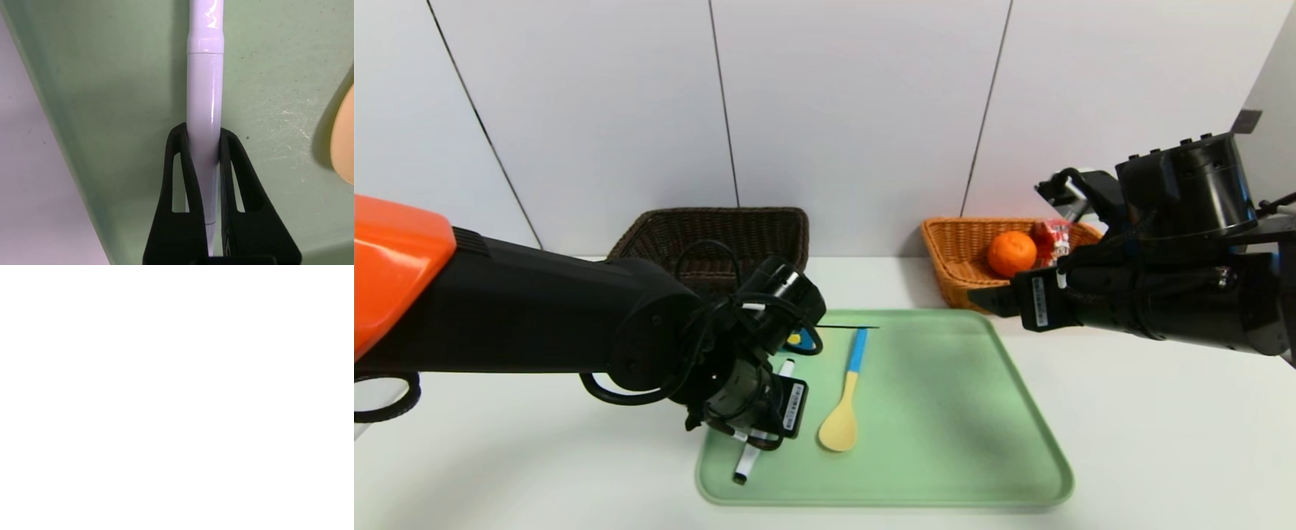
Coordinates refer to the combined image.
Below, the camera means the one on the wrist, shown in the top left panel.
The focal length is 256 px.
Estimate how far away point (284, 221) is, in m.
0.14
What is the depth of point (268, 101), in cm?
12.5
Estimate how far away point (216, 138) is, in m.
0.14
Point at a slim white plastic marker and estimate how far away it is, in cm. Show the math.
Position in the image: (205, 95)
Edge pixels: (187, 126), (220, 126)
Span in pixels = 220 - 187 = 33 px
Actual span ≈ 1.8 cm
Depth = focal length × actual span / span in pixels = 256 × 1.8 / 33 = 14.0 cm
